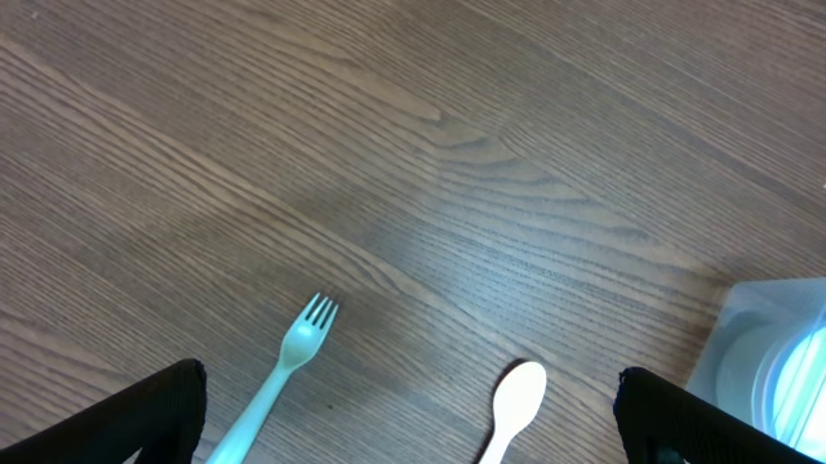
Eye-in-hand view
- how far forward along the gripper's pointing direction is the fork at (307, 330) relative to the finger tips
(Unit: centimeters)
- 16.6 cm
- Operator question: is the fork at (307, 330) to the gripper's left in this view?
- Yep
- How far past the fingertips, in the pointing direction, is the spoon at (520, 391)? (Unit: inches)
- 6.0 in
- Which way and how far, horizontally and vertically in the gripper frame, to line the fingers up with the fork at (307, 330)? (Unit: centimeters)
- Left: 7.5 cm / down: 12.1 cm
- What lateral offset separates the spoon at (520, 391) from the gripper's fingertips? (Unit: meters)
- Right: 0.078 m
